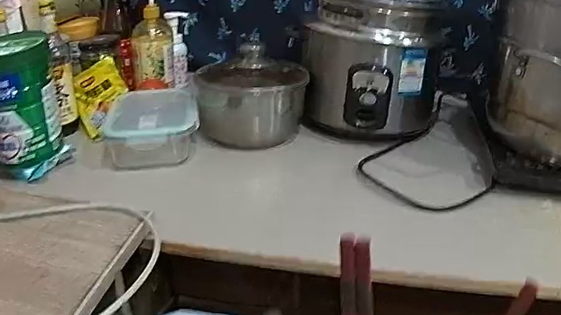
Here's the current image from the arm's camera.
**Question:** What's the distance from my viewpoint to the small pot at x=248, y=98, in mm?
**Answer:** 710 millimetres.

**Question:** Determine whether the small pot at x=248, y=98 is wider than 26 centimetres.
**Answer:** No.

